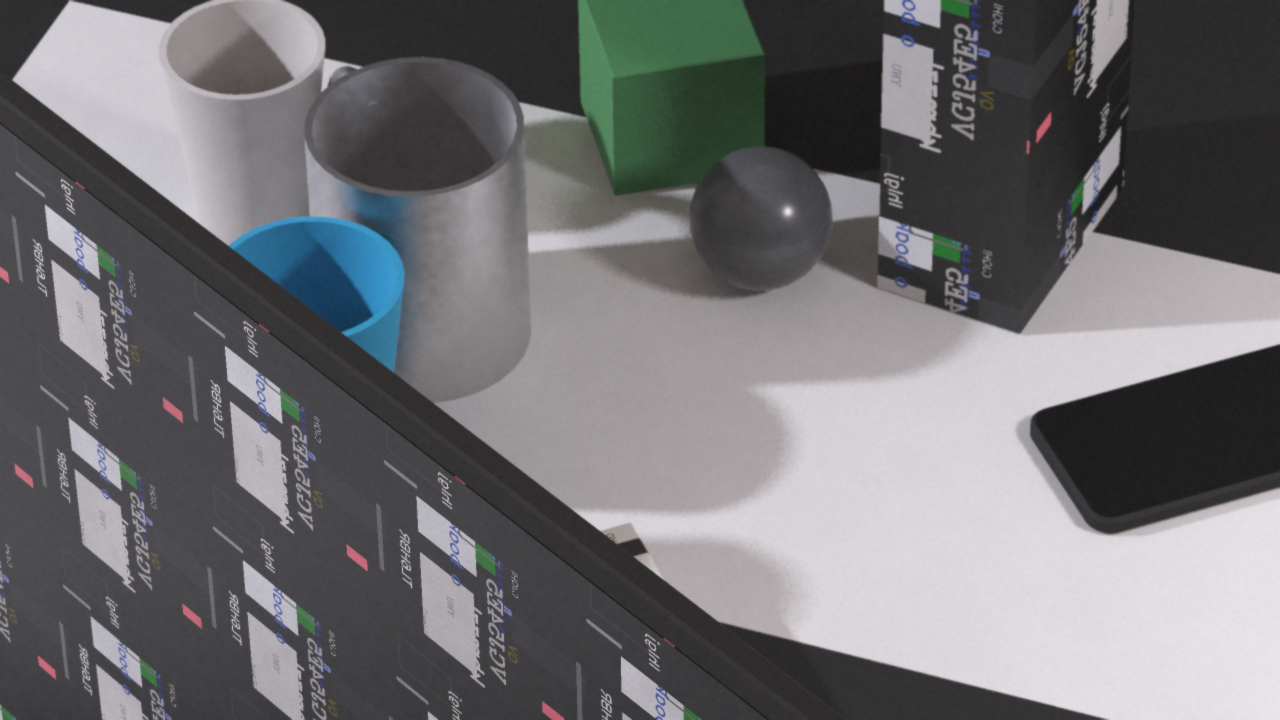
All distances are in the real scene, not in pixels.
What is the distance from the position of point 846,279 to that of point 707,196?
72 millimetres

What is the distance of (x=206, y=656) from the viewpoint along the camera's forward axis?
150.7 cm

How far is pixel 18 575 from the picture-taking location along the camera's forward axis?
62.28 inches

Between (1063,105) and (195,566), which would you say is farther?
(1063,105)

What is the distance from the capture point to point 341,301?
2.04 meters

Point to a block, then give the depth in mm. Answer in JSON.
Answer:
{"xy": [669, 87], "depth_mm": 2133}

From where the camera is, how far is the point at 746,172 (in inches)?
82.20

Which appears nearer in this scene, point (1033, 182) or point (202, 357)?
point (202, 357)

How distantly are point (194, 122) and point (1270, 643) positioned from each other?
47.0 centimetres

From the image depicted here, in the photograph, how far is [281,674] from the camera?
147.4 centimetres

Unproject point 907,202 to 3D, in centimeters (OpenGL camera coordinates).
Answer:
(10.4, 6.1, -208.4)

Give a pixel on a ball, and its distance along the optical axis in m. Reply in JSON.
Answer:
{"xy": [760, 218], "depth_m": 2.081}

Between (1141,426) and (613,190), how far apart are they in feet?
0.83

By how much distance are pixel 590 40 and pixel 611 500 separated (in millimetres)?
224

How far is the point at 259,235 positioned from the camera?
79.25 inches

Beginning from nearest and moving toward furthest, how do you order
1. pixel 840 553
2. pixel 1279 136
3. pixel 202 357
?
pixel 202 357
pixel 840 553
pixel 1279 136

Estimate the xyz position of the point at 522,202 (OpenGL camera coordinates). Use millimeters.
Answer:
(-45, 60, -2047)

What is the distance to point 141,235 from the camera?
1415 millimetres

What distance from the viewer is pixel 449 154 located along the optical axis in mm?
2092
